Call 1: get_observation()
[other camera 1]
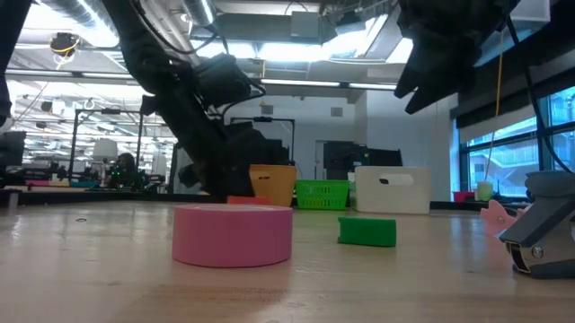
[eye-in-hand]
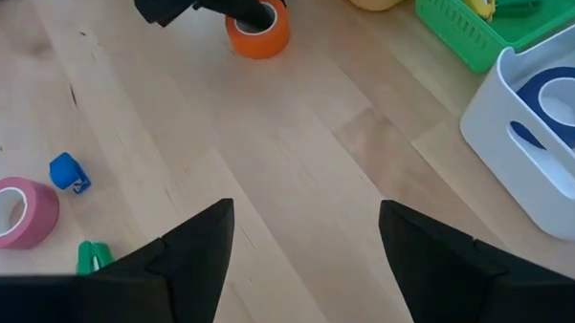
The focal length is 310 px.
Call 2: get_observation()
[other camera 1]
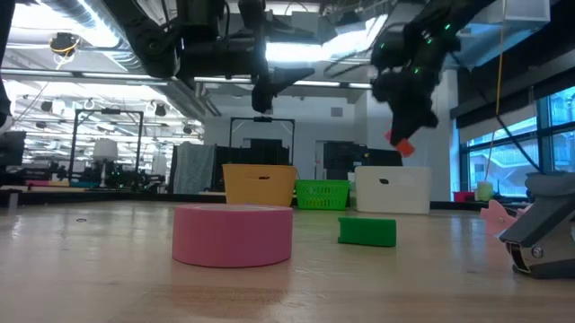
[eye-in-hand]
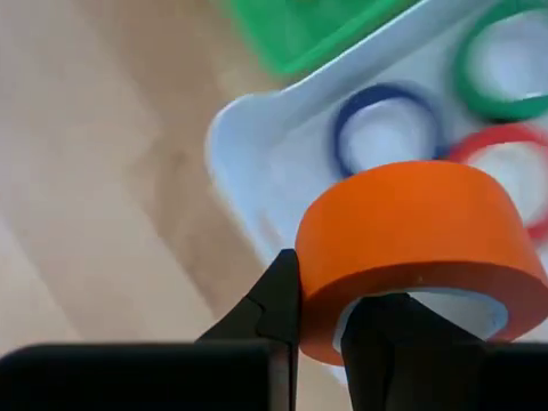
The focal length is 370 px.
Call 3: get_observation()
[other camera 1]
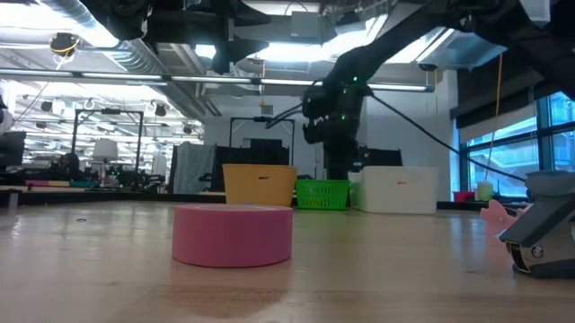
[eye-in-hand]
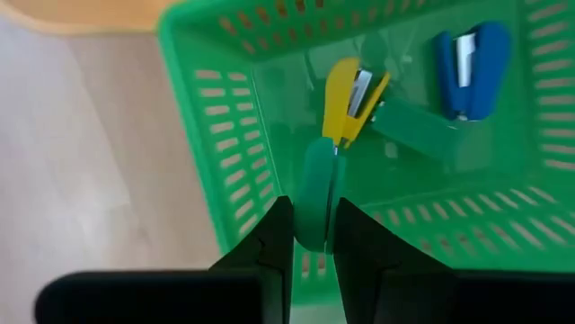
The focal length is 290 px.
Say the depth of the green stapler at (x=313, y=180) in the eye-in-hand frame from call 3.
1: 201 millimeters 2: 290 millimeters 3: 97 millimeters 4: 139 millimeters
3
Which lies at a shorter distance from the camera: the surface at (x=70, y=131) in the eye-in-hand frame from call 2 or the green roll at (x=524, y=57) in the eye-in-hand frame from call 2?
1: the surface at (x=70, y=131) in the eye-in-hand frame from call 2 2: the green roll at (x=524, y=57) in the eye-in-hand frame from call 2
2
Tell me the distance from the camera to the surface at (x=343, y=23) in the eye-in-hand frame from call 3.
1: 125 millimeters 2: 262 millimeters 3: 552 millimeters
1
